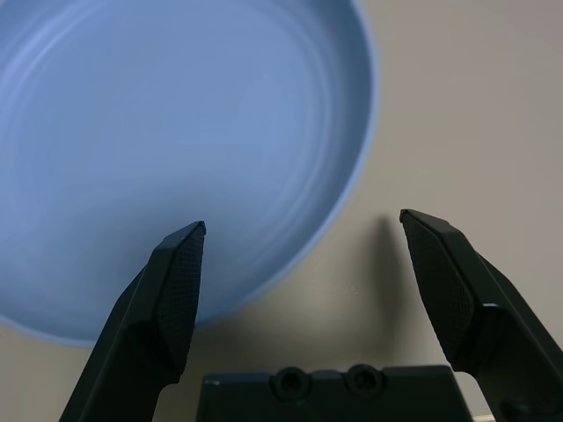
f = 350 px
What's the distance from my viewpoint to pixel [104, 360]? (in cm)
I'd estimate 7.0 cm.

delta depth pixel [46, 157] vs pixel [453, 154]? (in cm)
Depth difference is 3.4 cm.

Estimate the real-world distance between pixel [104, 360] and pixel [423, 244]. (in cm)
Around 9.1 cm, point to point.

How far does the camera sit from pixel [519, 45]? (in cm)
Estimated at 14.9 cm.

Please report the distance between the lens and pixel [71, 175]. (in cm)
Around 16.9 cm.

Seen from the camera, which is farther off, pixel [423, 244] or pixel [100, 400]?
Pixel [423, 244] lies farther out.

